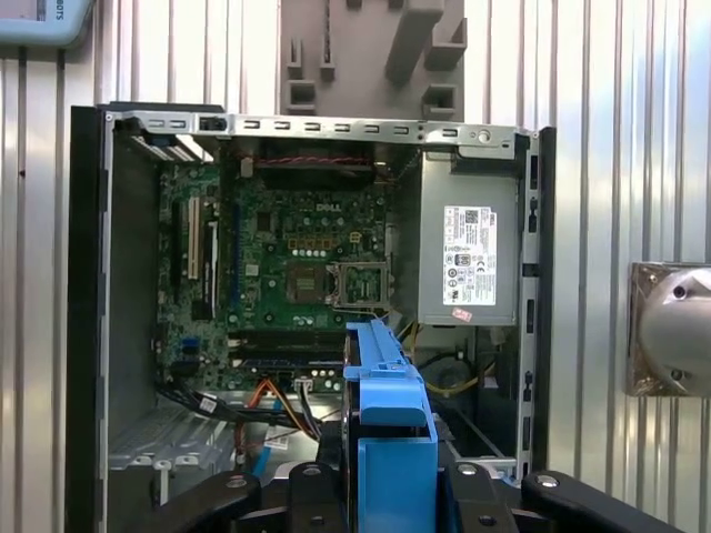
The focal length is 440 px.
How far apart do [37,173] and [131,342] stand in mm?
248

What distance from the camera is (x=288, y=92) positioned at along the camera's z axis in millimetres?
454

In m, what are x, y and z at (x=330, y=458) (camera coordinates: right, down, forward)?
(-0.007, 0.053, 0.126)

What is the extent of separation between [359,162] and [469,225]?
0.328 ft

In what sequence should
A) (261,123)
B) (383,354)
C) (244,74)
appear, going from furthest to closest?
(244,74) > (261,123) > (383,354)

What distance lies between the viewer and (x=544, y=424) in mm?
337

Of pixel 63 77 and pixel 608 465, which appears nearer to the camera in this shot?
pixel 63 77

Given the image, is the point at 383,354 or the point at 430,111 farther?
the point at 430,111

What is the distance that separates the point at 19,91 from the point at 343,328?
44.5 cm

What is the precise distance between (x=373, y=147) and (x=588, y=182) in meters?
0.316

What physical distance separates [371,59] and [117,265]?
34.7cm

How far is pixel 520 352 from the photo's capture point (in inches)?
13.52

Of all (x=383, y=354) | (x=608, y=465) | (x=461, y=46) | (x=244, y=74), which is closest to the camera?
(x=383, y=354)

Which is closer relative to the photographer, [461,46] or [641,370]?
[461,46]

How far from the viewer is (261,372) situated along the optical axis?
0.475 m

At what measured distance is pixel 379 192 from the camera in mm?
486

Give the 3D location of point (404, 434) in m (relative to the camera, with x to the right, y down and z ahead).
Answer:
(0.014, 0.045, 0.121)

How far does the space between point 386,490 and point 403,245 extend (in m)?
0.317

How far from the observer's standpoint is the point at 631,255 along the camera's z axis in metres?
0.524

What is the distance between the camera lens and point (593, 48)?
0.519m

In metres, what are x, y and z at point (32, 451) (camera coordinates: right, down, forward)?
(-0.359, 0.200, 0.486)

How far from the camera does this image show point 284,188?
1.459 ft

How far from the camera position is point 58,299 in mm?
486
